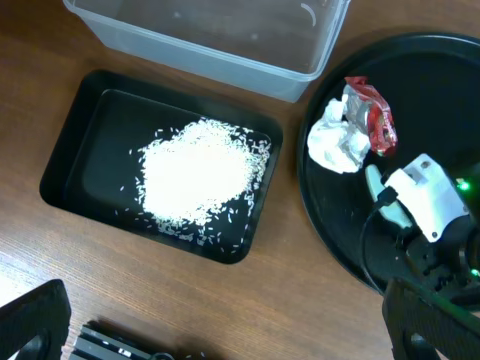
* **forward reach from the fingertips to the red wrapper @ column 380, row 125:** 12.3 in
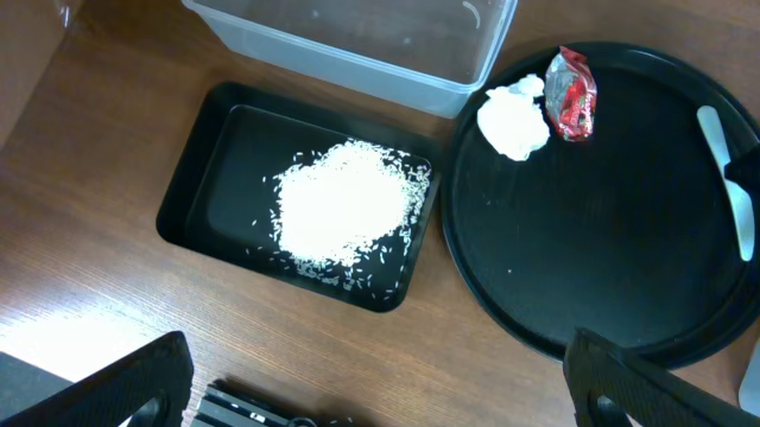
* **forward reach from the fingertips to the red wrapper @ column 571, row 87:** 14.0 in
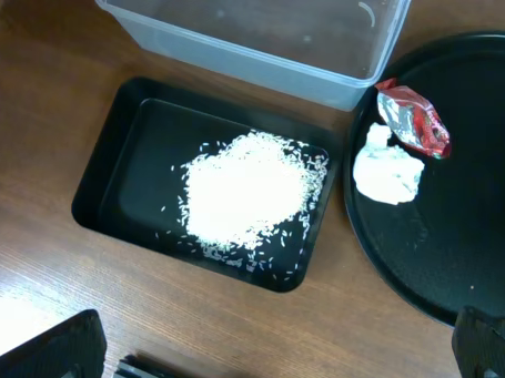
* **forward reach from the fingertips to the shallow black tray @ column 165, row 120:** 14.8 in
